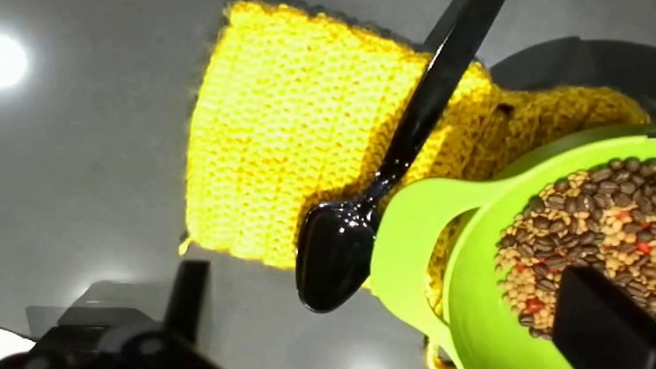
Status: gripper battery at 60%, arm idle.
**Question:** Find the depth of the black spoon near (419, 119).
**Answer:** Roughly 0.395 meters.

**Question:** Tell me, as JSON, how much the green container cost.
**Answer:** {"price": null, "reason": "The cost can't be told from the photo."}

**Question:** What's the z-distance of the spot at (327, 15) from the camera?
**Answer:** Approximately 0.407 meters.

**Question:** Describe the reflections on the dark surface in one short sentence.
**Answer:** Bright spots of light are reflected in the glossy surface.

**Question:** I'd like the distance from the camera to the spot at (561, 171).
**Answer:** Maybe 0.386 meters.

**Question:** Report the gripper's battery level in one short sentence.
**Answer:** The gripper's battery is at 60%.

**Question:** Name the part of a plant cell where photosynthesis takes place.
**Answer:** The chloroplast

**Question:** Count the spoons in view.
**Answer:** One spoon

